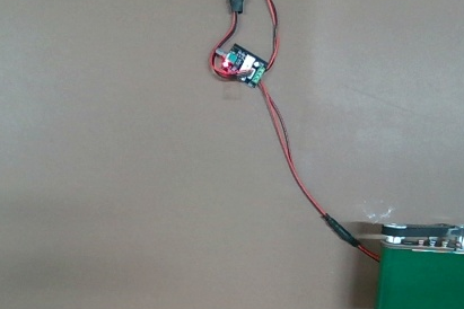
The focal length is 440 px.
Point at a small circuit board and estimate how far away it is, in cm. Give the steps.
Position in the image: (238, 60)
Edges: (225, 53), (261, 76)
Span in pixels = √((261 − 225)² + (76 − 53)²) = 43 px
Real span ≈ 5.2 cm
Depth = focal length × real span ÷ span in pixels = 440 × 5.2 ÷ 43 = 53.2 cm
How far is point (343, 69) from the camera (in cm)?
54.6
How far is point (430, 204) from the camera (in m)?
0.569
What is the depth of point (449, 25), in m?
0.541
